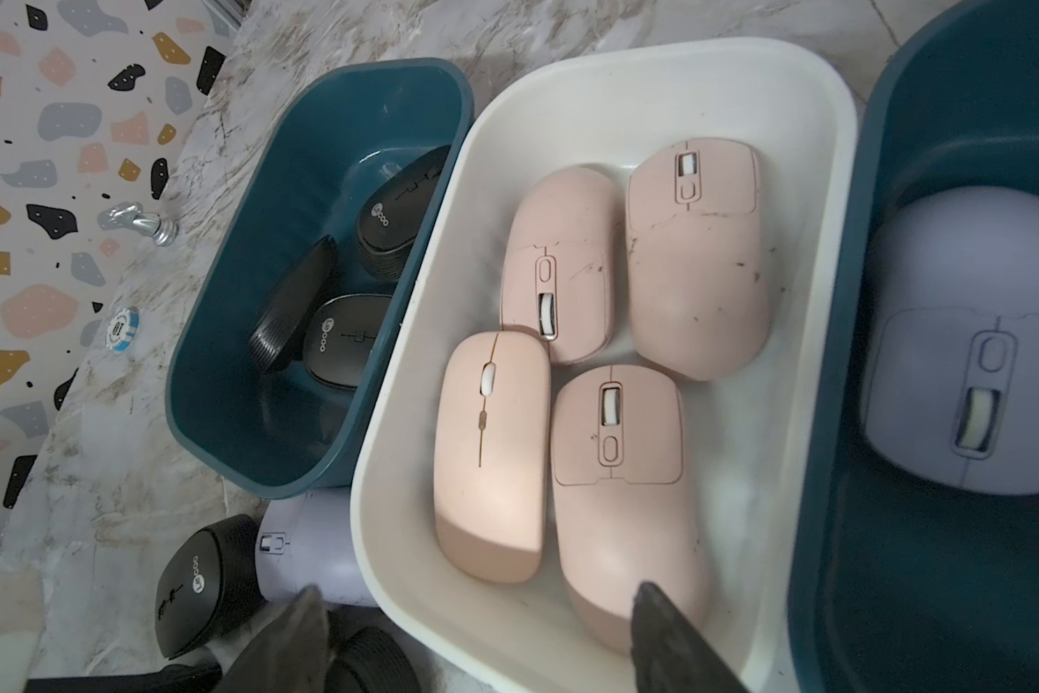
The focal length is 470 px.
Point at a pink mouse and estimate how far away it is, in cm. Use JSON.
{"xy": [627, 527], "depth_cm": 17.8}
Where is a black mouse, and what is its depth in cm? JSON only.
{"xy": [390, 219], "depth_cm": 29.5}
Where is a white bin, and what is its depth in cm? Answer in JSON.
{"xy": [595, 112], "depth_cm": 23.9}
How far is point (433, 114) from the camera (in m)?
0.306
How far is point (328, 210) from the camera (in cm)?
36.1
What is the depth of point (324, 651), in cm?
9.5
